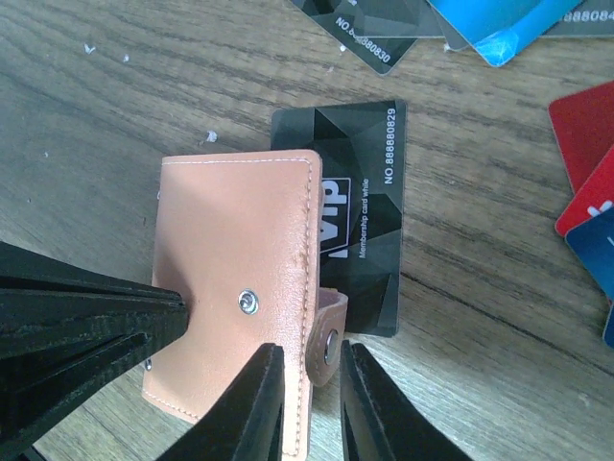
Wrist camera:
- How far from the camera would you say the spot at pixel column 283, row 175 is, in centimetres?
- Approximately 12.5 cm.
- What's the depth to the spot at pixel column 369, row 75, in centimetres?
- Roughly 13.8 cm from the viewpoint.
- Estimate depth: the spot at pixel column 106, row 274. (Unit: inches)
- 7.4 in.
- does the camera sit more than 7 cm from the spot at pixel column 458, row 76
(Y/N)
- Y
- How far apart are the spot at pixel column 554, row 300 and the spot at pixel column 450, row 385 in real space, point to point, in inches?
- Around 1.7 in, point to point.
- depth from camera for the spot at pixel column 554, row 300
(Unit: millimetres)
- 115 mm.
